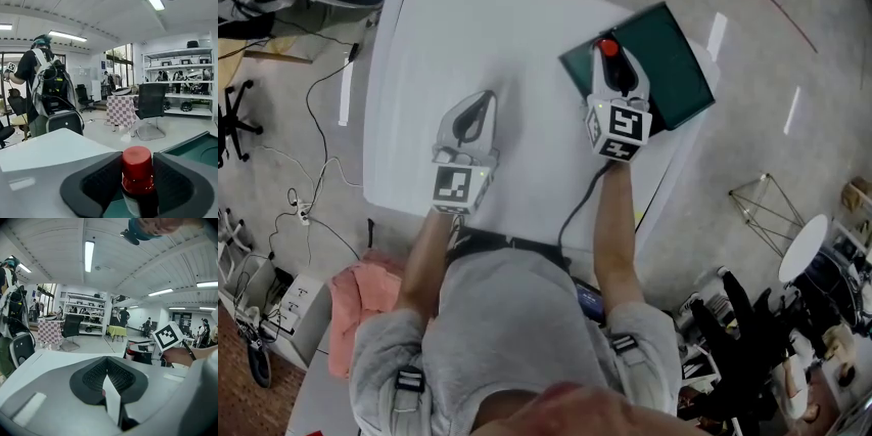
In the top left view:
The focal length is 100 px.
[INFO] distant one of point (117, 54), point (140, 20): point (117, 54)
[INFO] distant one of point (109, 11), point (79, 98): point (79, 98)
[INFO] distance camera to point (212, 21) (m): 1.39
